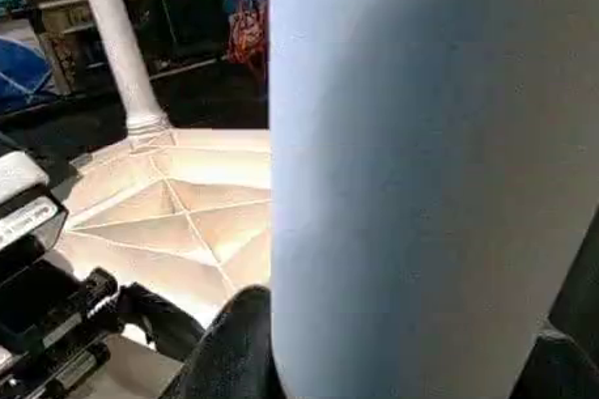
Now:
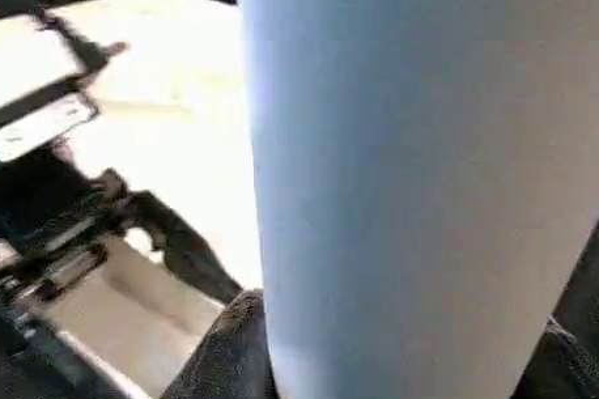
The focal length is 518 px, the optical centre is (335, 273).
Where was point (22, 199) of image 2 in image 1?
[27, 318]
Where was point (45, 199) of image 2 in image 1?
[46, 315]
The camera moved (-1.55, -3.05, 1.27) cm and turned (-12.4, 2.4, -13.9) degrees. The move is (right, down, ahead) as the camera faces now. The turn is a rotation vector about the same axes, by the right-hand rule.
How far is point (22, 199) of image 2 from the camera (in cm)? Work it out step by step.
Same point in image 1: (27, 318)
Lens distortion: small
Corrected for the turn = (27, 318) rotated by (12.4, -2.4, 13.9) degrees = (2, 124)
Disparity in y = 124 − 199 = -75 px
Pixels from centre = 124 − 273 = -149 px
Depth = (focal length × move down − pixels from centre × move ahead) ÷ disparity = (518 × (-3.05) − (-149) × 1.27) ÷ (-75) = (-1579.9 − (-189.23)) ÷ (-75) = -1390.67 ÷ (-75) = 18.5 cm
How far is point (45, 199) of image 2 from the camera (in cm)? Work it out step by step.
Same point in image 1: (46, 315)
Lens distortion: small
Corrected for the turn = (46, 315) rotated by (12.4, -2.4, 13.9) degrees = (23, 126)
Disparity in y = 126 − 199 = -73 px
Pixels from centre = 126 − 273 = -147 px
Depth = (focal length × move down − pixels from centre × move ahead) ÷ disparity = (518 × (-3.05) − (-147) × 1.27) ÷ (-73) = (-1579.9 − (-186.69)) ÷ (-73) = -1393.21 ÷ (-73) = 19.1 cm
